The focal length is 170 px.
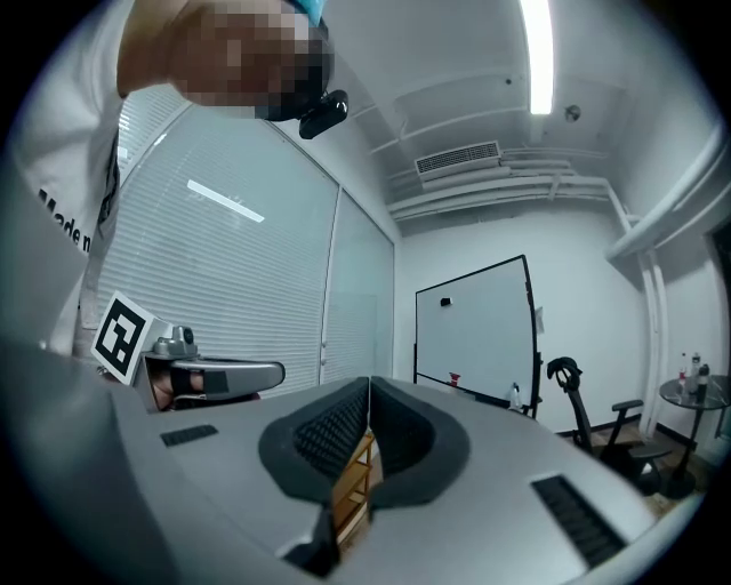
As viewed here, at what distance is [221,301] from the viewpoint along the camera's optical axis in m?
0.54

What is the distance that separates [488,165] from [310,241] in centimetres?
197.5

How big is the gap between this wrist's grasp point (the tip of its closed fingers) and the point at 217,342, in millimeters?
709

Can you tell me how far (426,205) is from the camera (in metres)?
1.96

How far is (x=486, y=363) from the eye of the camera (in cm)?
100.8

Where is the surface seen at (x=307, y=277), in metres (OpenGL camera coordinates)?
(-0.352, 0.104, -0.945)

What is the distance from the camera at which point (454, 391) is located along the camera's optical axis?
1639mm

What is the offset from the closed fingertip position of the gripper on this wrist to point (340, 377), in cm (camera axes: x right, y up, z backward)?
(-19.0, -50.9, -100.0)

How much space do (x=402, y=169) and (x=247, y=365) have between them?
8.755ft

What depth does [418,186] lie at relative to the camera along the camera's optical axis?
6.925ft

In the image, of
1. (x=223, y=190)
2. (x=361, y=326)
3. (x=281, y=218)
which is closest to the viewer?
(x=223, y=190)

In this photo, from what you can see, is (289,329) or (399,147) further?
(399,147)

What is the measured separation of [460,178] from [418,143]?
68.6cm

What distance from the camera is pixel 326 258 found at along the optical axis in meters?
1.08

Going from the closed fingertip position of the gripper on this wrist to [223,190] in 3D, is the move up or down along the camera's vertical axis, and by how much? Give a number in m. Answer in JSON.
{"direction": "up", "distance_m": 0.495}

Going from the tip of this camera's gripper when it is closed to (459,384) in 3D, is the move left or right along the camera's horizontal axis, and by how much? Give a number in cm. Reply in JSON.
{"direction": "right", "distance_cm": 71.6}

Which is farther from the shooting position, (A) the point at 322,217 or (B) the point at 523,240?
(B) the point at 523,240

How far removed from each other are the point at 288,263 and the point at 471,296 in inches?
49.85

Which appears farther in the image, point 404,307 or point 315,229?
point 404,307

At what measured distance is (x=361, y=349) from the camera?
135.6cm

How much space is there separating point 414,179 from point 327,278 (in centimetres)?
198.6

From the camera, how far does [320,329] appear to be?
997 millimetres

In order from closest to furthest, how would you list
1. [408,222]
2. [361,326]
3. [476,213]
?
[361,326], [476,213], [408,222]

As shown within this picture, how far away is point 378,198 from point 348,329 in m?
1.54

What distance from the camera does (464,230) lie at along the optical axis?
2052 millimetres

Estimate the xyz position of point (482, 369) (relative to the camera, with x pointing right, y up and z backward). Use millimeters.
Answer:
(785, -517, -1023)

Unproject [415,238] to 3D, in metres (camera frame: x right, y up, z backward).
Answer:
(0.659, 0.830, -2.389)
